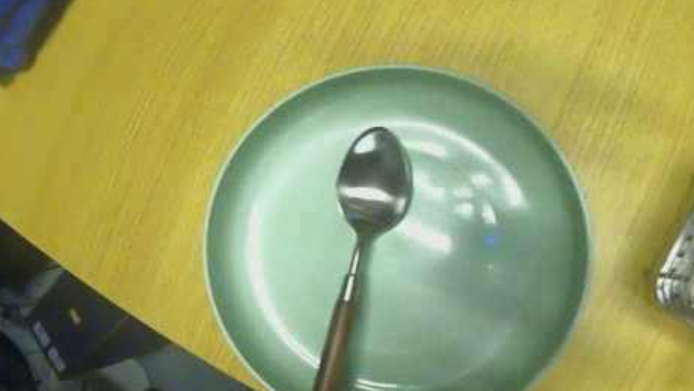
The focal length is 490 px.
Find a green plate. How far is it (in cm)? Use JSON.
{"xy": [475, 267], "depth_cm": 26.4}
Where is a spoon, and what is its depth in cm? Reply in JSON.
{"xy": [376, 169], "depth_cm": 26.2}
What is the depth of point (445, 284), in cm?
26.8
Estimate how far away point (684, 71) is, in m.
0.24
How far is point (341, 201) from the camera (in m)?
0.27
